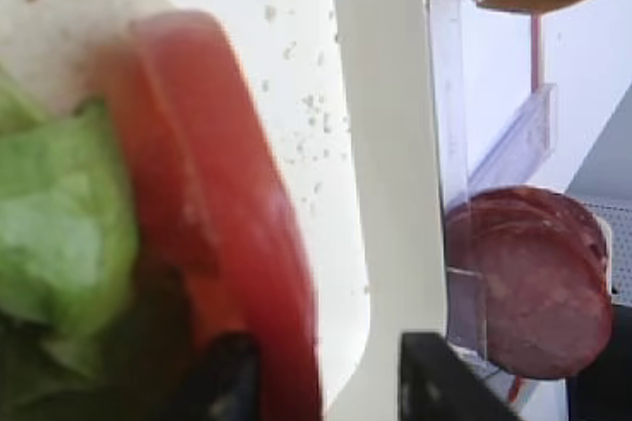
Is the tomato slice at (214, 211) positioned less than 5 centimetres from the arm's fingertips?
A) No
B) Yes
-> B)
